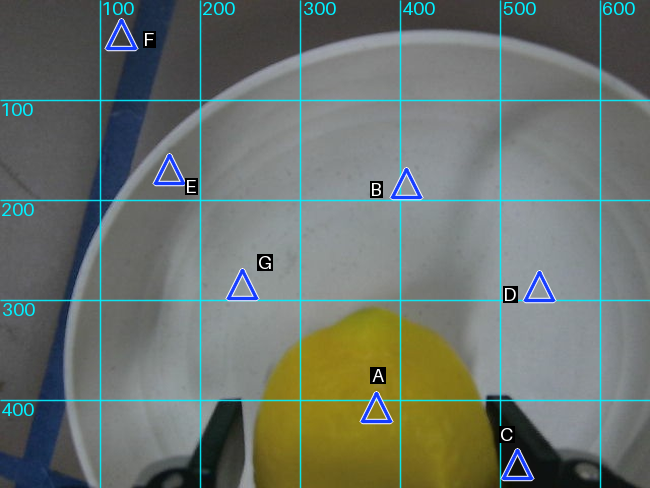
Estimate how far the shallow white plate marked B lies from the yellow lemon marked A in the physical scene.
67 millimeters.

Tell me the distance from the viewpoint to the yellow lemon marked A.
108 millimeters.

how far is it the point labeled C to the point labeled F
163 millimeters.

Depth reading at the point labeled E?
123 millimeters.

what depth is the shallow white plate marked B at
142 millimeters.

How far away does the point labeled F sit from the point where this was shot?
138 millimeters.

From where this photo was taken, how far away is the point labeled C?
123 millimeters.

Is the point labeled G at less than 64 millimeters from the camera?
No.

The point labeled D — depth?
148 millimeters.

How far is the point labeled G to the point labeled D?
94 millimeters.

